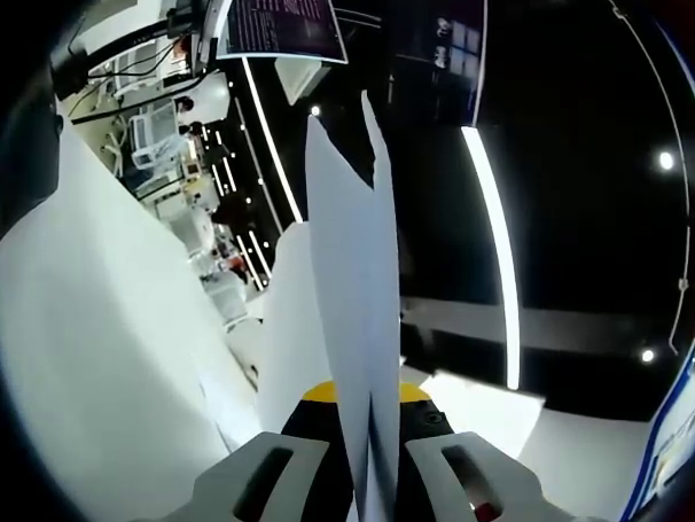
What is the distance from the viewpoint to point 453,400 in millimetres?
2543

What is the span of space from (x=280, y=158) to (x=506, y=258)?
3713mm

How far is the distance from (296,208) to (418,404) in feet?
13.898

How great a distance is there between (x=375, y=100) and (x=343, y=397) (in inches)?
109.83

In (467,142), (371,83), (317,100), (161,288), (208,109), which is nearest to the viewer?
(161,288)

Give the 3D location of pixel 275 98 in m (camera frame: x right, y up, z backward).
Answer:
(-1.245, 2.741, -3.304)

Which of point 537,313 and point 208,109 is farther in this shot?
point 208,109

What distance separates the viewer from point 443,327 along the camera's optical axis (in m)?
2.920

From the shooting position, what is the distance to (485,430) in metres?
1.845

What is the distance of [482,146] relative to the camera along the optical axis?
1.343 meters

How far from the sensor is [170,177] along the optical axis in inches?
99.07

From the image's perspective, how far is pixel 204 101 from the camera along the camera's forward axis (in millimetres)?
4070

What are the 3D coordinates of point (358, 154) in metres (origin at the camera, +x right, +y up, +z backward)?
(0.122, 1.295, -2.753)

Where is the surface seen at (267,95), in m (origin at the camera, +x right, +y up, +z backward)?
(-1.452, 2.921, -3.417)

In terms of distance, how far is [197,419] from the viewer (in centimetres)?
14.1

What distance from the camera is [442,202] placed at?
2258 mm

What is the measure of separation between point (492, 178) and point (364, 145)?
65.71 inches

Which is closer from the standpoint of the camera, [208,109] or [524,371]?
[524,371]

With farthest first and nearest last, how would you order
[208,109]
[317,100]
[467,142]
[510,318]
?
[208,109] → [317,100] → [510,318] → [467,142]

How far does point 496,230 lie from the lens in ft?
5.053

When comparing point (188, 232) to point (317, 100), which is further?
point (317, 100)

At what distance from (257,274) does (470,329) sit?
5261 millimetres

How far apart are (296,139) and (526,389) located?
4.835 m
